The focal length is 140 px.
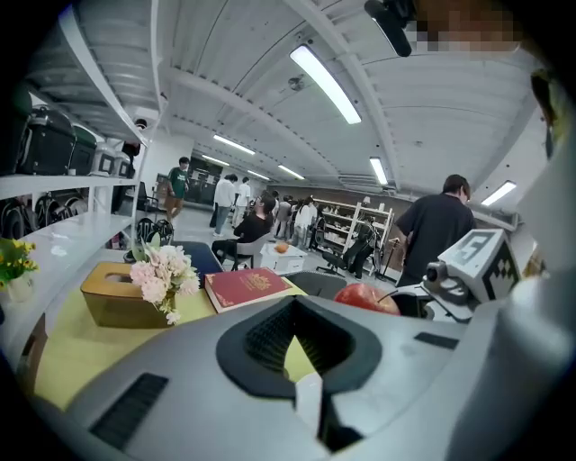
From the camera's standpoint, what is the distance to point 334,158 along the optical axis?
3331mm

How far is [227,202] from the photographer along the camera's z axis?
3121 millimetres

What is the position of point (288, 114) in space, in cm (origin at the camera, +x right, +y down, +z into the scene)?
(-1.7, -215.3, 210.3)

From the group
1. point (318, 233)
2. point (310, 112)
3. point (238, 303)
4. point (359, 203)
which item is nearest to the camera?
point (238, 303)

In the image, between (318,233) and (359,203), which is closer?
(359,203)

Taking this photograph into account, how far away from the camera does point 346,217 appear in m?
4.155

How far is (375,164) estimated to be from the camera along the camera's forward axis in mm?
2245

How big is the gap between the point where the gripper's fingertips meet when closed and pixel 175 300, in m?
0.407

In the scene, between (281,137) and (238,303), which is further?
(281,137)

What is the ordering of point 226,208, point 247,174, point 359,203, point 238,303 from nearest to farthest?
point 238,303 → point 226,208 → point 359,203 → point 247,174

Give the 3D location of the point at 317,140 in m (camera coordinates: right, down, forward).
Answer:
(0.632, -2.030, 2.724)

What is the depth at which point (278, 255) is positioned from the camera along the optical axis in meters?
2.015

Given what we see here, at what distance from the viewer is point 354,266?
10.013 ft

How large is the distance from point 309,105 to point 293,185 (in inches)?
156.87

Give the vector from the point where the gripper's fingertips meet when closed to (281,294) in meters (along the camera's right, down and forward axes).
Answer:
(-0.036, 0.178, 0.341)

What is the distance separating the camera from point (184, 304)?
296mm

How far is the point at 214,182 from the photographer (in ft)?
17.435

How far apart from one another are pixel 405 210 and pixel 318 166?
3006 millimetres

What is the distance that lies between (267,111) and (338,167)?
2615 millimetres

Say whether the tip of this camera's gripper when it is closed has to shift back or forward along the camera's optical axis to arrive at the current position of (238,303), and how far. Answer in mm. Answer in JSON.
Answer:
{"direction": "forward", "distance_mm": 214}

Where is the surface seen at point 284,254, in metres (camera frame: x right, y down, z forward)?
(-0.072, 0.401, 2.148)

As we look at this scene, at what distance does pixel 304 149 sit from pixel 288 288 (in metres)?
3.395

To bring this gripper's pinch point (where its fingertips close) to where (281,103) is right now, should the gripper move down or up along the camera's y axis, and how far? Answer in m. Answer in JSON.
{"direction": "up", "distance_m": 2.217}

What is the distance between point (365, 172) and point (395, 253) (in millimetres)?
2474

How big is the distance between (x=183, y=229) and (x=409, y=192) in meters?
6.272

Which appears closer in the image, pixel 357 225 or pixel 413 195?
pixel 413 195

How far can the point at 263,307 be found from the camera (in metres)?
0.084
